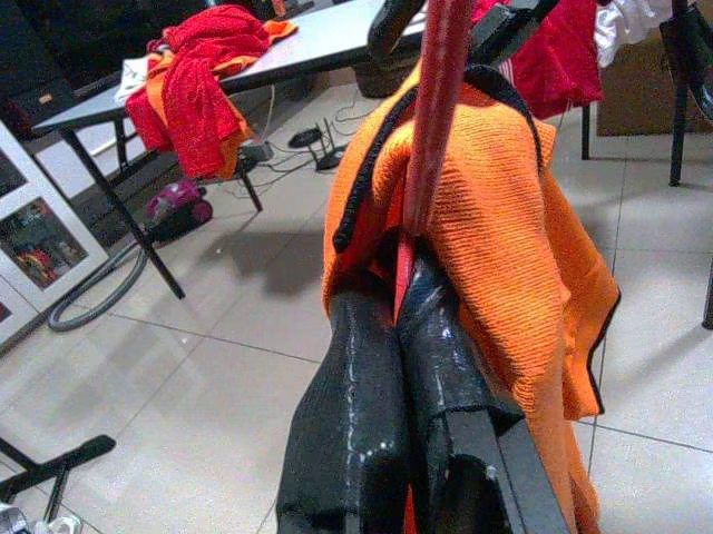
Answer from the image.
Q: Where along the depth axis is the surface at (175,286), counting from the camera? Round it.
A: The surface at (175,286) sits 60 inches from the camera.
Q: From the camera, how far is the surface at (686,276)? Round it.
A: The depth of the surface at (686,276) is 41 inches.
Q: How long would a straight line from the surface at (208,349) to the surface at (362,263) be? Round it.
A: The distance of the surface at (208,349) from the surface at (362,263) is about 52 inches.
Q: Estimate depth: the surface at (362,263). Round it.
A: The distance between the lens and the surface at (362,263) is 4 inches.
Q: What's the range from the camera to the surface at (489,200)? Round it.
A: The range from the camera to the surface at (489,200) is 3 inches.
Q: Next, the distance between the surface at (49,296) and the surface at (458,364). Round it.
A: The straight-line distance between the surface at (49,296) and the surface at (458,364) is 78 inches.
